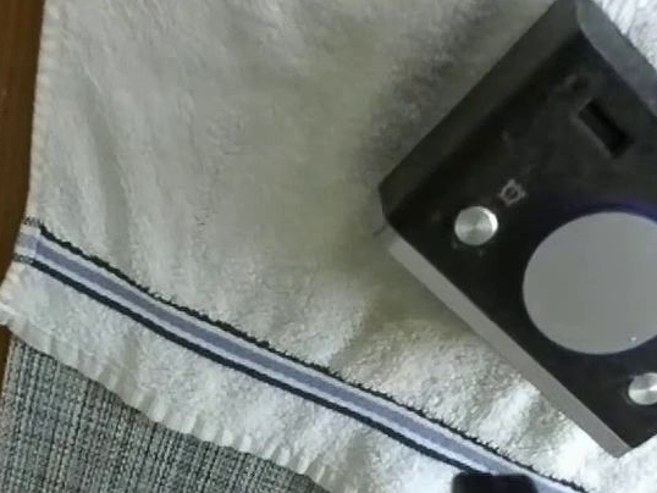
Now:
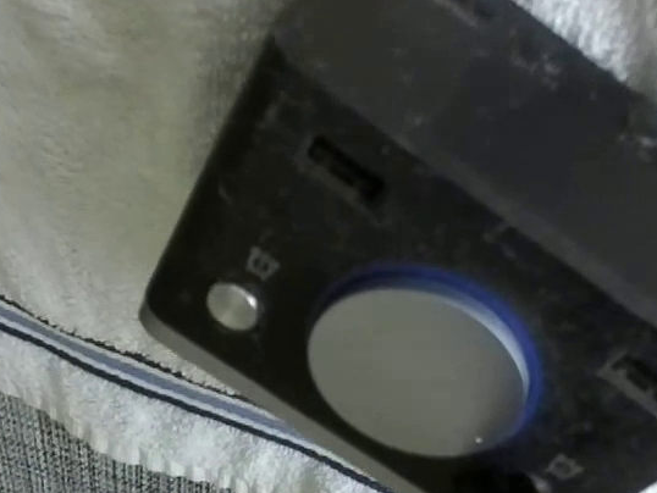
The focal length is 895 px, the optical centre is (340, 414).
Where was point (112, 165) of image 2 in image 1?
[272, 148]
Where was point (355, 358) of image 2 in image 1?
[564, 271]
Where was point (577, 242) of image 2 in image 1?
out of view
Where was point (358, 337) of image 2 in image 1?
[573, 253]
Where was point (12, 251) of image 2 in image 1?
[143, 219]
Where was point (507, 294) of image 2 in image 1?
out of view
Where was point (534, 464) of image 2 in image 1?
out of view
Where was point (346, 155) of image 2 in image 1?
[608, 116]
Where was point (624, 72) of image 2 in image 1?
out of view
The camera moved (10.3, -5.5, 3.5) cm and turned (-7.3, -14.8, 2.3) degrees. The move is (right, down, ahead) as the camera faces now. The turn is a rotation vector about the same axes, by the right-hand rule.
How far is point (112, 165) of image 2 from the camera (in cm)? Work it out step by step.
Match in image 1: (272, 148)
Lens distortion: small
Corrected for the turn = (272, 148) rotated by (7.3, 14.8, -2.3) degrees = (494, 12)
Shift in x = 494 − 112 = 382 px
Pixels from centre = 494 − 340 = 154 px
Depth = (focal length × move right − pixels from centre × move ahead) ÷ shift = (895 × 10.3 − 154 × 3.5) ÷ 382 = (9218.5 − 539) ÷ 382 = 8679.5 ÷ 382 = 22.7 cm
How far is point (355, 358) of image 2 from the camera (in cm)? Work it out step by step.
Match in image 1: (564, 271)
Lens distortion: small
Corrected for the turn = (564, 271) rotated by (7.3, 14.8, -2.3) degrees = (836, 112)
Shift in x = 836 − 355 = 481 px
Pixels from centre = 836 − 340 = 496 px
Depth = (focal length × move right − pixels from centre × move ahead) ÷ shift = (895 × 10.3 − 496 × 3.5) ÷ 481 = (9218.5 − 1736) ÷ 481 = 7482.5 ÷ 481 = 15.6 cm
